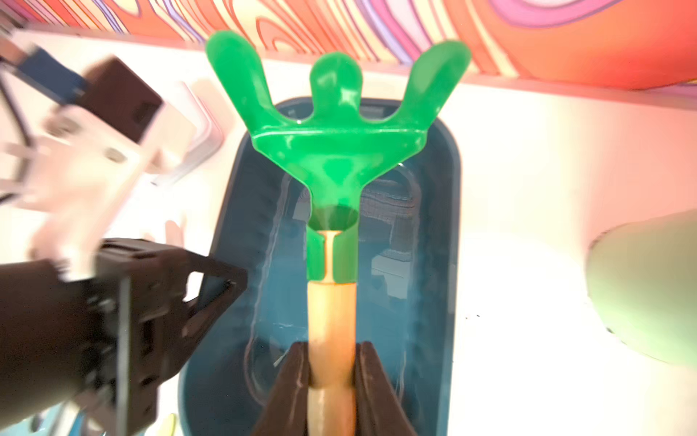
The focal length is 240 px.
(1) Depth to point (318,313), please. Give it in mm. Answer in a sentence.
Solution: From the lens, point (318,313) is about 78 mm away.
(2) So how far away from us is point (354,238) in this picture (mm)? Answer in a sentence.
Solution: Point (354,238) has a depth from the camera of 83 mm.
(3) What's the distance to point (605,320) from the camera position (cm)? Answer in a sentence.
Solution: Along the camera's viewing axis, point (605,320) is 19.4 cm out.
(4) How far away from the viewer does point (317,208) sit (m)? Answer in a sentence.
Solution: Along the camera's viewing axis, point (317,208) is 0.084 m out.
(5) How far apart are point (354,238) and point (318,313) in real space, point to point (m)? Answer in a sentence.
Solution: Taking depth into account, point (354,238) and point (318,313) are 0.025 m apart.
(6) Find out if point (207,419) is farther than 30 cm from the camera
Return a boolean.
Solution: false
